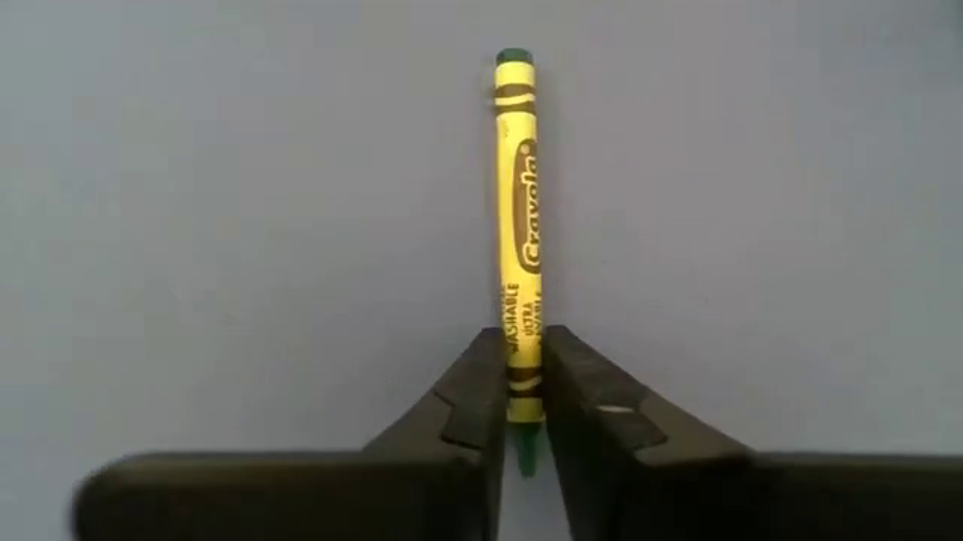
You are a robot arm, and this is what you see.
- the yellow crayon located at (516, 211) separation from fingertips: 3.4 cm
